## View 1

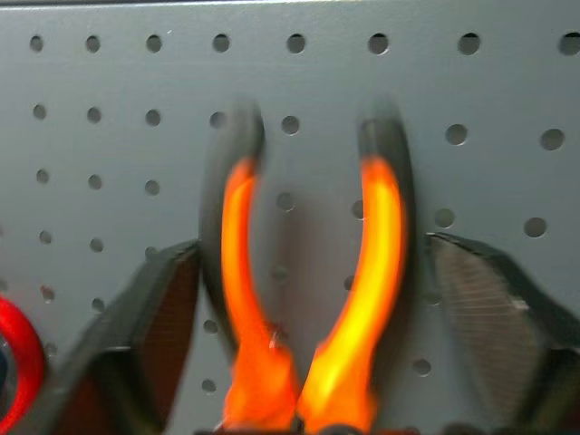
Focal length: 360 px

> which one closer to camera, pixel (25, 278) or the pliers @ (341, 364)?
The pliers @ (341, 364).
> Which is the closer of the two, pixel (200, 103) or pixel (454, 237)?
Pixel (454, 237).
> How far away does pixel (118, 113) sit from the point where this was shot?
0.123 m.
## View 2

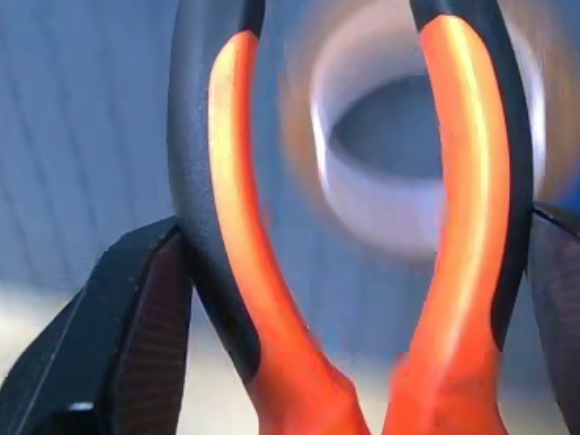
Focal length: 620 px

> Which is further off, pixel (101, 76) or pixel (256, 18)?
Pixel (101, 76).
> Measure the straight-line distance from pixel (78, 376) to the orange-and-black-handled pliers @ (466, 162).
0.058 m.
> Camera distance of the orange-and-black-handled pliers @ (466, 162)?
0.088 m.
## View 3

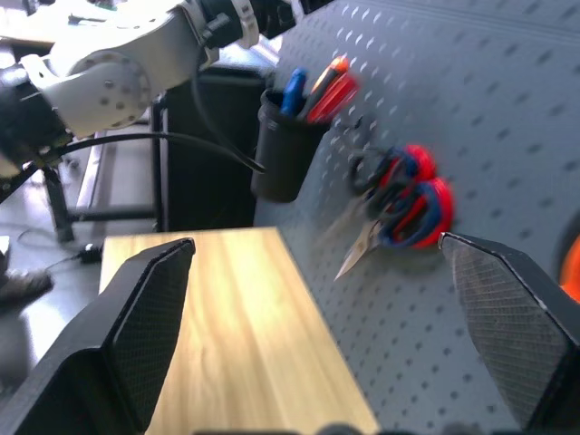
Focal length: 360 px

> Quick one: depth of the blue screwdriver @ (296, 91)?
0.367 m.
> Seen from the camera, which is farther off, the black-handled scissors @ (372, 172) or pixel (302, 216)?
Pixel (302, 216).
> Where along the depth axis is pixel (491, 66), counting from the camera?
0.236 m.
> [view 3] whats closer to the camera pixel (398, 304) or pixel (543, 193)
Pixel (543, 193).
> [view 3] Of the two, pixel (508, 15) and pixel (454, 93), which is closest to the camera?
Pixel (508, 15).
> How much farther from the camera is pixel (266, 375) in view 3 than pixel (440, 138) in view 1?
0.314 m.
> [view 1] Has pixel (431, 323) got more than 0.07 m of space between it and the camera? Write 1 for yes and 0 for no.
1
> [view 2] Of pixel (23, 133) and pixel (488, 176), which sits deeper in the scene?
Pixel (23, 133).
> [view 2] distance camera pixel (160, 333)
0.080 m.
